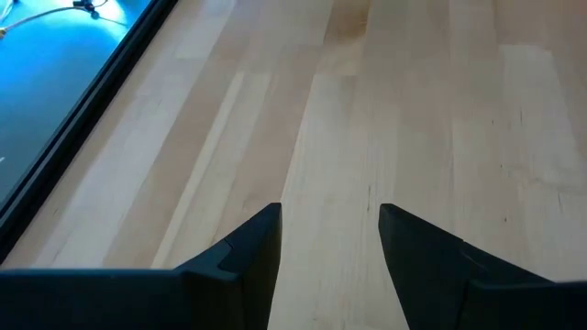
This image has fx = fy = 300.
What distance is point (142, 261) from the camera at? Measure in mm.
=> 248
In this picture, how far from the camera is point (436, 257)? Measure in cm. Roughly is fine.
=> 7
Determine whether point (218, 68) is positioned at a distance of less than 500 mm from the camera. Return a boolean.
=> true
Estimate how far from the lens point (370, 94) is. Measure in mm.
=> 301
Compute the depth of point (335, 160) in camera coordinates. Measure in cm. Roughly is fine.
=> 27
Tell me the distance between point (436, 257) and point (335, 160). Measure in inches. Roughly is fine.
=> 8
